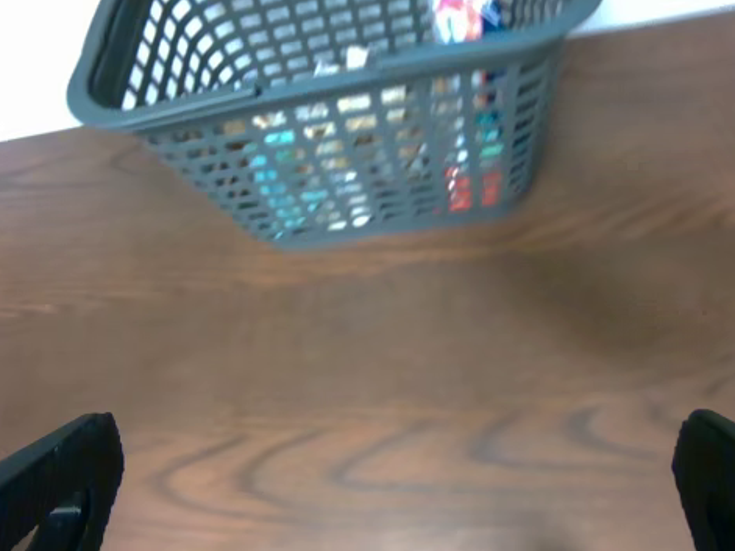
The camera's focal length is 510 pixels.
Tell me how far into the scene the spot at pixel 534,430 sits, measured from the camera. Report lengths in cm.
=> 47.7 centimeters
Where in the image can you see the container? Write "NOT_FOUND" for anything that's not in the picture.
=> 331,102
